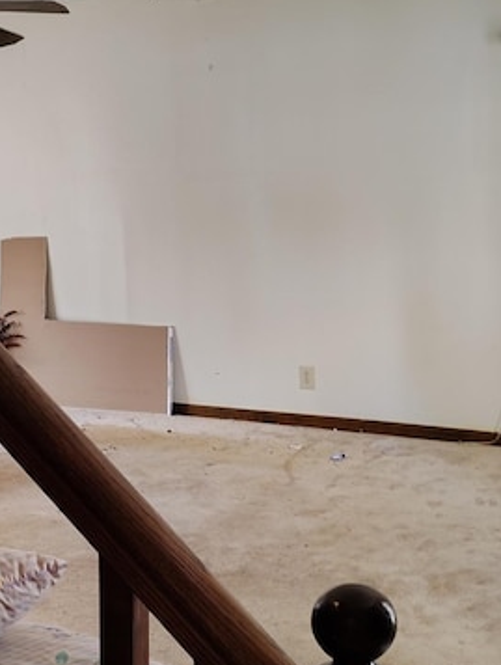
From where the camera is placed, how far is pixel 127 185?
18.3 feet

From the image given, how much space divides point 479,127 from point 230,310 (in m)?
1.67

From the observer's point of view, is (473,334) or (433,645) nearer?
(433,645)

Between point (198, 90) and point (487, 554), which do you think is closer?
point (487, 554)

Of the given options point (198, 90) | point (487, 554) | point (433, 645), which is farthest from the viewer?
point (198, 90)

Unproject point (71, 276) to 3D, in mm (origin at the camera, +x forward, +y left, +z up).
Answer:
(5834, 1136, 351)

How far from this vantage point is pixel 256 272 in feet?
17.3

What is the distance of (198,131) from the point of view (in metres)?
5.30

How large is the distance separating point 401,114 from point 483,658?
2896 millimetres

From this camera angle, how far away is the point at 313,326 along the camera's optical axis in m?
5.16

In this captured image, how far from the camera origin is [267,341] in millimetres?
5304

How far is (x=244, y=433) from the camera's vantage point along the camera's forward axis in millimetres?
5145

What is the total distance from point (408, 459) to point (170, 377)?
1.60 metres

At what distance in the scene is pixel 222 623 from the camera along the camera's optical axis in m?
0.75

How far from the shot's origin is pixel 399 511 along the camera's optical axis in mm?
3899

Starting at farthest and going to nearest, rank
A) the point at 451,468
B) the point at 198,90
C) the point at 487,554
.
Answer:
the point at 198,90, the point at 451,468, the point at 487,554

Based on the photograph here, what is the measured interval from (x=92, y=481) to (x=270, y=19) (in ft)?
15.1

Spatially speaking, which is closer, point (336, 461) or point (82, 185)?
point (336, 461)

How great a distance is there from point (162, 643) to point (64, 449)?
2084 millimetres

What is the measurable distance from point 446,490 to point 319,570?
105 centimetres

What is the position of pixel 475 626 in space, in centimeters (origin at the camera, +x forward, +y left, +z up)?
(292, -69, -91)

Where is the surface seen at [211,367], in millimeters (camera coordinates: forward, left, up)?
(5483, 236, -212)

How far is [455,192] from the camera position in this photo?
472 cm
